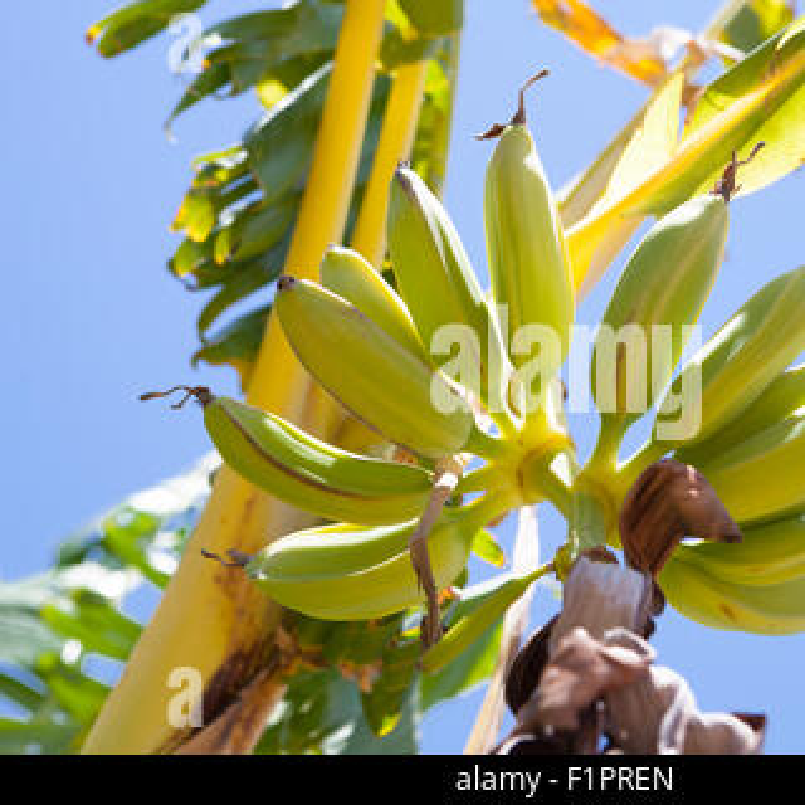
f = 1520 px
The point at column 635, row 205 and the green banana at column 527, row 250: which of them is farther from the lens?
point at column 635, row 205
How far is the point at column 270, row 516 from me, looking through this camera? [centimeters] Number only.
91.5
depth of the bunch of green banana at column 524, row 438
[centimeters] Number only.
67.2
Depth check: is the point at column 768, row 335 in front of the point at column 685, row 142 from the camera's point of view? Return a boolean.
True
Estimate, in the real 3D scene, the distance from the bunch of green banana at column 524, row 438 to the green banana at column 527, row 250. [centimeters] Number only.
8.6
